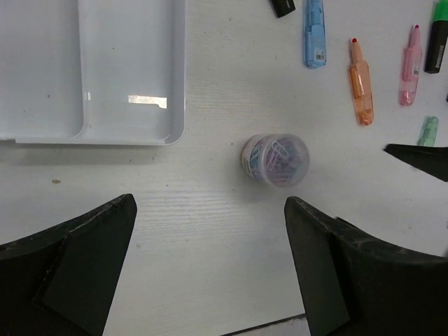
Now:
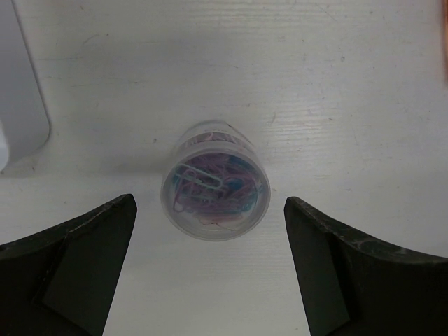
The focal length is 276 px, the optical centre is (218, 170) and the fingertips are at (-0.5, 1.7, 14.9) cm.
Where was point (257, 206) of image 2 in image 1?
[301, 171]
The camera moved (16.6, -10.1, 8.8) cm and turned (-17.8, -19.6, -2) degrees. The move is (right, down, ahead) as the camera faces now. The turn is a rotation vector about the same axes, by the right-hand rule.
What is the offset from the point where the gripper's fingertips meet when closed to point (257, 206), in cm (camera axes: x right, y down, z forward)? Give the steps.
Same point in image 1: (301, 171)
Lens distortion: small
Corrected for the turn = (301, 171) rotated by (17.8, 19.6, 2) degrees = (432, 79)
Shift in x = 432 - 257 = 175 px
Pixels from centre = 432 - 218 = 214 px
Depth = (focal length × move right - pixels from centre × move ahead) / shift = (276 × 16.6 - 214 × 8.8) / 175 = (4581.6 - 1883.2) / 175 = 2698.4 / 175 = 15.4 cm
Right of the camera = (x - centre x) × depth / focal length = (257 - 218) × 15.4 / 276 = 2.2 cm
Down from the camera = (y - centre y) × depth / focal length = (206 - 170) × 15.4 / 276 = 2.0 cm
From the fingertips = (right, down, depth) - fingertips = (2.2, 2.0, 15.4) - (-0.5, 1.7, 14.9) = (2.7, 0.3, 0.5) cm
If I closed now, would that point be between the fingertips? maybe
